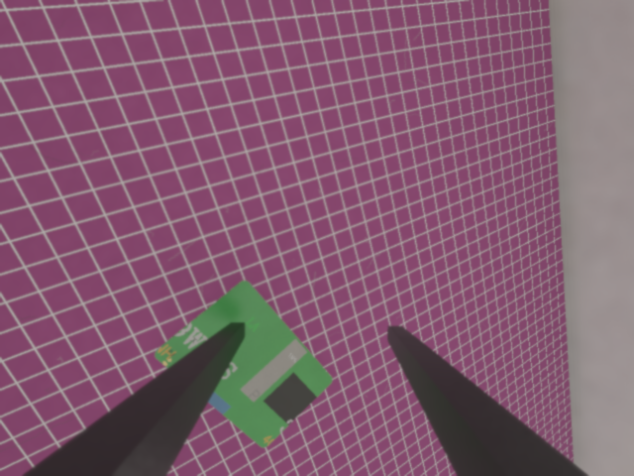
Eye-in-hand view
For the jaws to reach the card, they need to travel 3.2 centimetres to the left, 2.7 centimetres down and 1.5 centimetres forward.
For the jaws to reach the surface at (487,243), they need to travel 12.6 centimetres to the right, 3.6 centimetres up and 7.4 centimetres forward.
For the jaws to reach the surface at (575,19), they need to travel 17.9 centimetres to the right, 19.2 centimetres up and 7.0 centimetres forward.
